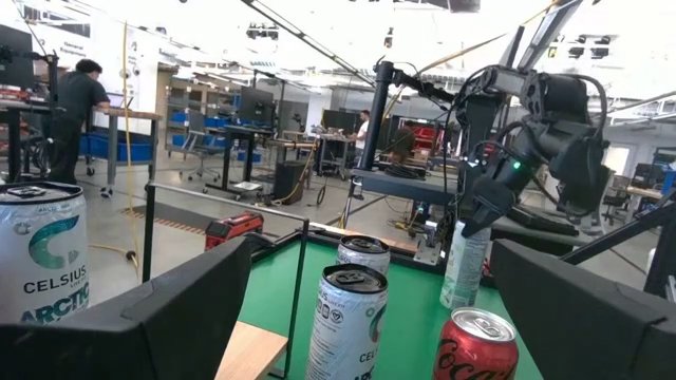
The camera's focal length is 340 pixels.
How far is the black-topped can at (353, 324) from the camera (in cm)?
26.9
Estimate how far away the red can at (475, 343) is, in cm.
27.3
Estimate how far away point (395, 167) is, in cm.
131.9
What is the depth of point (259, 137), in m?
4.877
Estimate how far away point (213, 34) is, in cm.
501.5
